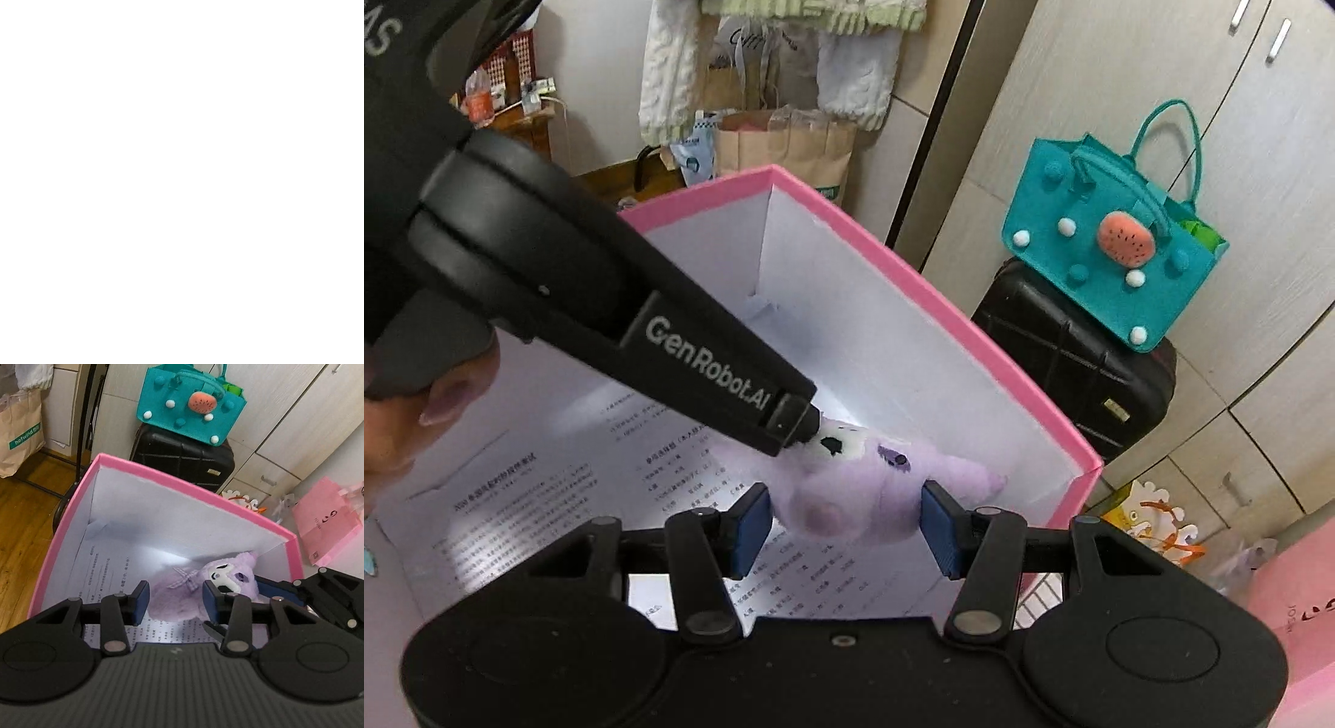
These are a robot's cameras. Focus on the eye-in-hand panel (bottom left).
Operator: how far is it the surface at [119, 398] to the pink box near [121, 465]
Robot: 741 millimetres.
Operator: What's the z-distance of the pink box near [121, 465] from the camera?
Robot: 144 millimetres.
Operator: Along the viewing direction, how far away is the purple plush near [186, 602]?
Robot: 163 millimetres.
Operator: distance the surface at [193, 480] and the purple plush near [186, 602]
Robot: 645 millimetres.
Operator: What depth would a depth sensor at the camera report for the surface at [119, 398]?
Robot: 640 millimetres.
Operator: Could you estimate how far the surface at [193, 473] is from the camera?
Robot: 708 millimetres.
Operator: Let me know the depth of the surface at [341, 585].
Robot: 125 millimetres.
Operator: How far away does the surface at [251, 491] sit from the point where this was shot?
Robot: 1088 millimetres.
